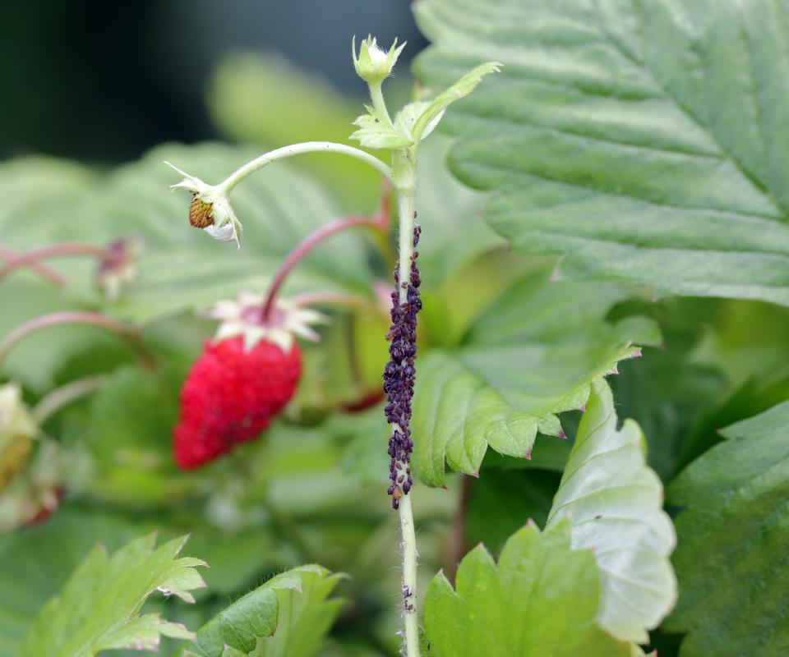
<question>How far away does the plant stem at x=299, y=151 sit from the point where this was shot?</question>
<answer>The plant stem at x=299, y=151 lies at roughly 12.4cm from the camera.</answer>
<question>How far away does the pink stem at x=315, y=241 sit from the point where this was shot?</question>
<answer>The pink stem at x=315, y=241 lies at roughly 16.1cm from the camera.</answer>
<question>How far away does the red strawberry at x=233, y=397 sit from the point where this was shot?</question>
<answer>The red strawberry at x=233, y=397 lies at roughly 16.3cm from the camera.</answer>
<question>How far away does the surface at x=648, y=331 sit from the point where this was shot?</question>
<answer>The surface at x=648, y=331 lies at roughly 15.1cm from the camera.</answer>
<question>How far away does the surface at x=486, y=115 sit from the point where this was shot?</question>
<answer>The surface at x=486, y=115 lies at roughly 15.9cm from the camera.</answer>
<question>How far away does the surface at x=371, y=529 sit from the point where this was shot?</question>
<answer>The surface at x=371, y=529 lies at roughly 19.6cm from the camera.</answer>
